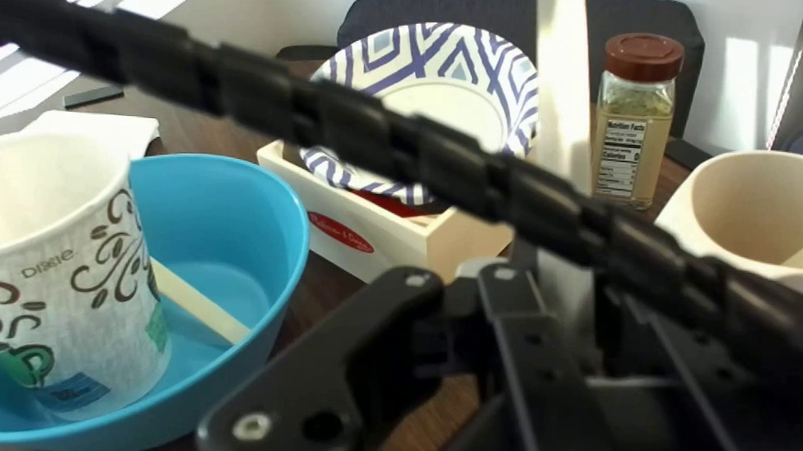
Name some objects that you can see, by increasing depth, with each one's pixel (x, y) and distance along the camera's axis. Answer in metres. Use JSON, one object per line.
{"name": "wooden box", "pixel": [364, 239], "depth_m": 0.326}
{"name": "spice jar", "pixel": [634, 112], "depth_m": 0.347}
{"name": "patterned paper plate", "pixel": [475, 81], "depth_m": 0.392}
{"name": "white napkin", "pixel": [133, 133], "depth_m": 0.488}

